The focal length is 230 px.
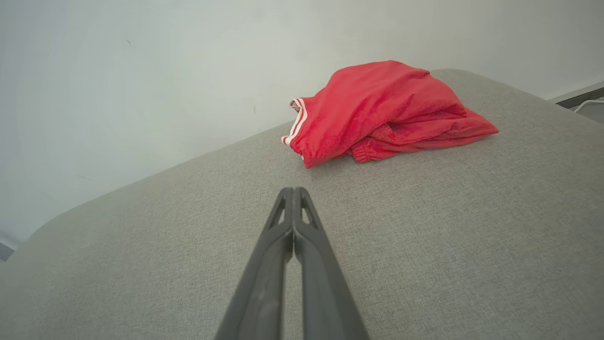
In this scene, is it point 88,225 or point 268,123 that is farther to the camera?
point 268,123

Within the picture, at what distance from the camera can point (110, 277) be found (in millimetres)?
273

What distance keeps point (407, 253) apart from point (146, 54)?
2.008 feet

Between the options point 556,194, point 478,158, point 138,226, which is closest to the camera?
point 556,194

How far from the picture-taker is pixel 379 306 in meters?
0.17

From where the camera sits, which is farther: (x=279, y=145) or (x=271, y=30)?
(x=271, y=30)

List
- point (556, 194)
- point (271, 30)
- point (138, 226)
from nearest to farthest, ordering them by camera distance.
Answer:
point (556, 194) < point (138, 226) < point (271, 30)

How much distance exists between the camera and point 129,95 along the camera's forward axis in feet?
1.77

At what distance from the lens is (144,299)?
23.6 cm

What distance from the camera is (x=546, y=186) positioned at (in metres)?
0.20

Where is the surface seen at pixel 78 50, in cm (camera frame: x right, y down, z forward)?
(-47.2, -25.5, 47.0)

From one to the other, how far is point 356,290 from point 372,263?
0.083ft

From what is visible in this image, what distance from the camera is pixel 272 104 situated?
58.2 cm

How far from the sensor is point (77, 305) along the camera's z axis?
0.26 meters

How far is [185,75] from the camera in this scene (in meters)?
0.53

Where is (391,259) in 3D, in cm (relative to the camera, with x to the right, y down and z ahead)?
(7.5, 7.4, 19.1)

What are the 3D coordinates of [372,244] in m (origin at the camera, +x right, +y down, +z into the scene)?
(0.063, 0.066, 0.204)

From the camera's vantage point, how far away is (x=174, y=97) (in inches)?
21.77

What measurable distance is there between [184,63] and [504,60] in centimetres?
77.6

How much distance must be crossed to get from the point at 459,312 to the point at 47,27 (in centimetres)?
79.4

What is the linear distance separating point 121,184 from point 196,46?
0.47 metres

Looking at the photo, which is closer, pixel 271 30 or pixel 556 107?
pixel 556 107
